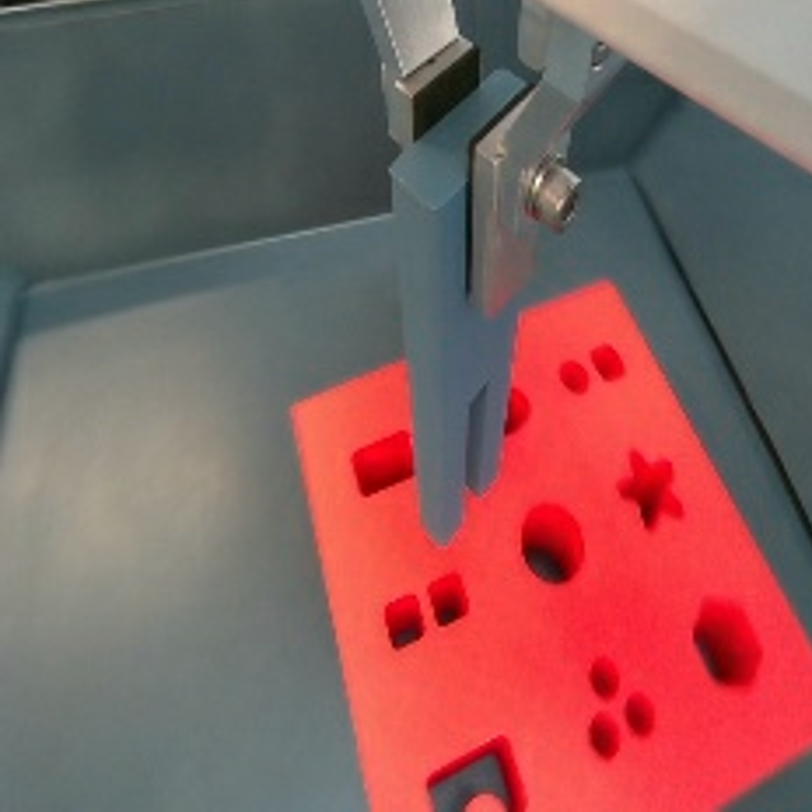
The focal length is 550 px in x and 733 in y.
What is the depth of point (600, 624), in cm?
28.4
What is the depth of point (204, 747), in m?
0.299
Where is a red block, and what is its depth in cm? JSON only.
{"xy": [603, 628], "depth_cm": 28.3}
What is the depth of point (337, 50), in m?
0.407
